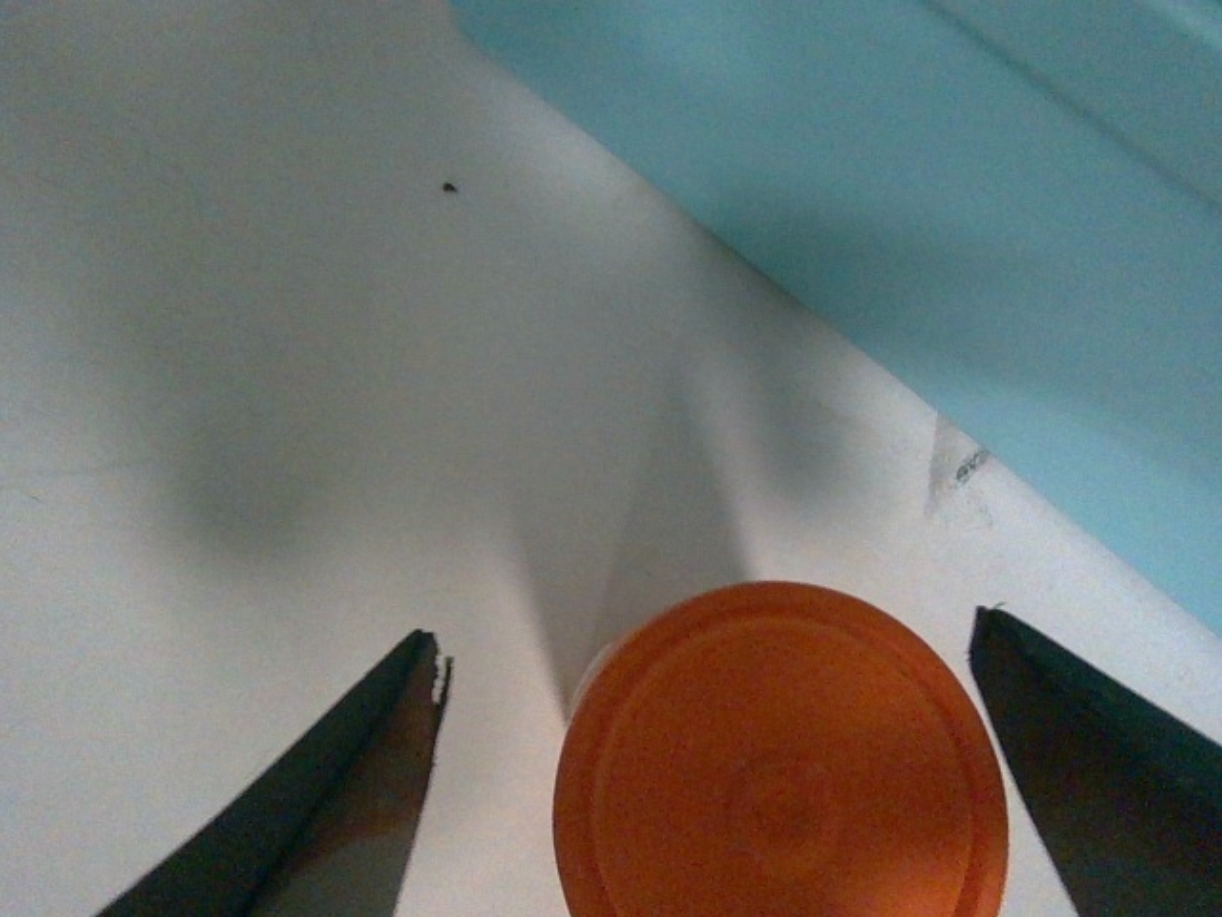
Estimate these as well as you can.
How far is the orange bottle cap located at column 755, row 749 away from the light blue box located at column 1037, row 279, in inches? Roughly 3.4 in
